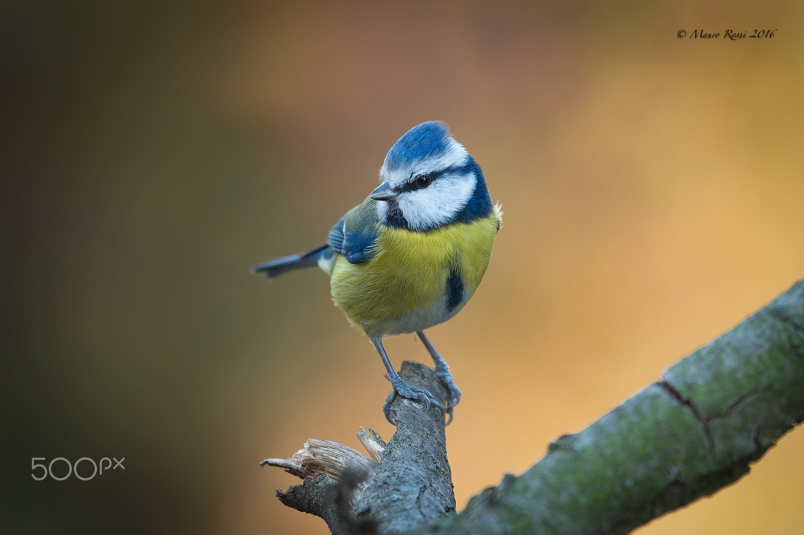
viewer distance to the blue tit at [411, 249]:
22.3 centimetres
